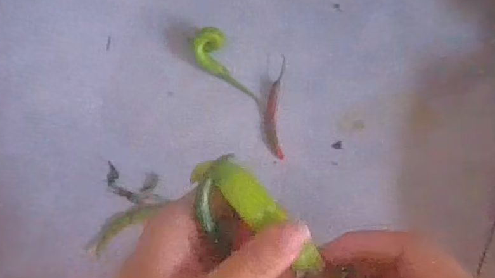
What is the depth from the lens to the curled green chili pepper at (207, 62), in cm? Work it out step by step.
Opposite edges: (215, 27), (255, 101)
Physical size across the line of sight: about 8.6 cm
Size in the image = sqrt((255 - 215)^2 + (101 - 27)^2) = 84 px
Focal length: about 480 px
Depth = focal length * physical size / size in the image = 480 * 8.6 / 84 = 49.1 cm
